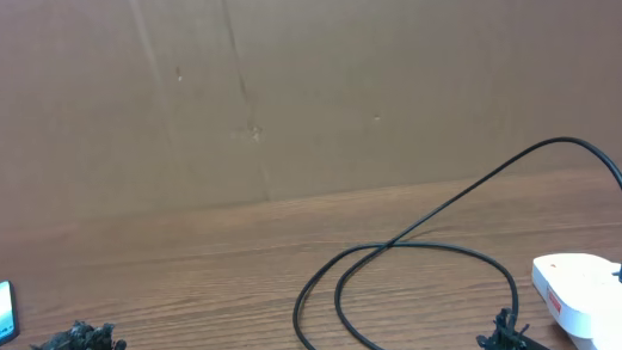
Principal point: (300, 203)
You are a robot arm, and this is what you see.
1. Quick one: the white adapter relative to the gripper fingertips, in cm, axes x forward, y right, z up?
(16.5, 21.2, -4.0)
